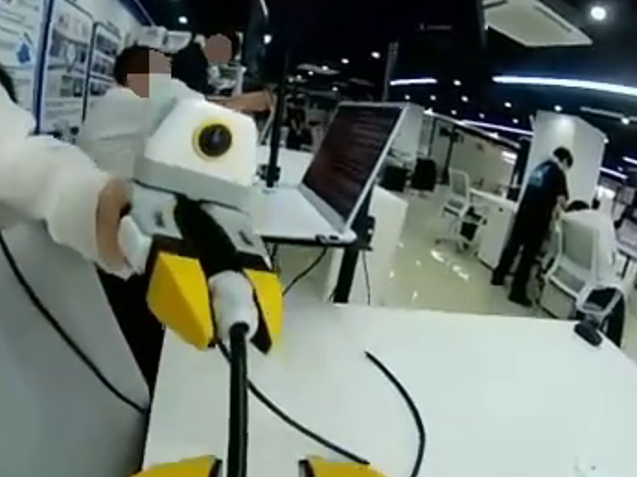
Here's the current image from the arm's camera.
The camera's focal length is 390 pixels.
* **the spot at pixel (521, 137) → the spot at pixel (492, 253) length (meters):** 2.58
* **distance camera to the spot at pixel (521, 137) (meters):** 5.36
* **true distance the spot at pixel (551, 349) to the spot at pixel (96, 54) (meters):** 3.81
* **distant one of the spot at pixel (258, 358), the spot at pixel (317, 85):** spot at pixel (317, 85)
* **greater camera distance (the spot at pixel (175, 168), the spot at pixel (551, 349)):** spot at pixel (551, 349)
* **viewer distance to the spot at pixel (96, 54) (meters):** 2.84
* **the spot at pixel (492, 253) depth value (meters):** 3.97
